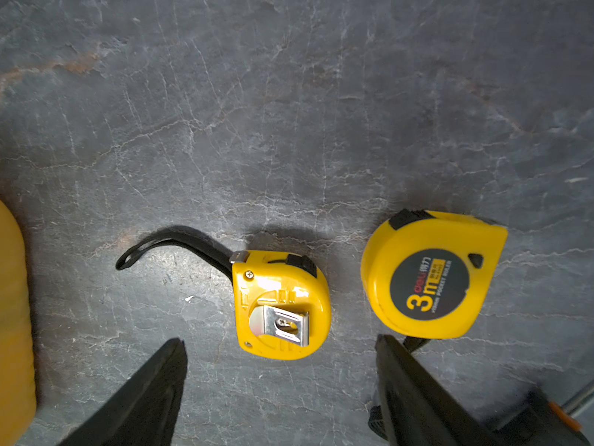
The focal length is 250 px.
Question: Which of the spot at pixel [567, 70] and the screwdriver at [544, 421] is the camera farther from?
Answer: the screwdriver at [544, 421]

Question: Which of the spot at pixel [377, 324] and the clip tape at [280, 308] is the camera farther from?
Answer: the spot at pixel [377, 324]

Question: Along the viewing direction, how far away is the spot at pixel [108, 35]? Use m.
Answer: 0.127 m

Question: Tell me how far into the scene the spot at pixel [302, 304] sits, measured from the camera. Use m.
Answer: 0.135 m

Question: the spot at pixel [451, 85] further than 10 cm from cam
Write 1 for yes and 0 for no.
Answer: 1

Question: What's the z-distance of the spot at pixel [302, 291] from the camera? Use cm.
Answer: 13.4 cm

